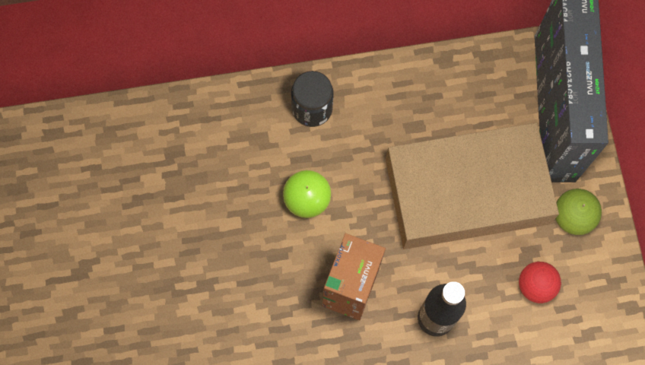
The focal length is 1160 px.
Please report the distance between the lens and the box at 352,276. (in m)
1.7 m
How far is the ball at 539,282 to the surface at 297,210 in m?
0.4 m
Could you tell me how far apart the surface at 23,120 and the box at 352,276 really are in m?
0.6 m
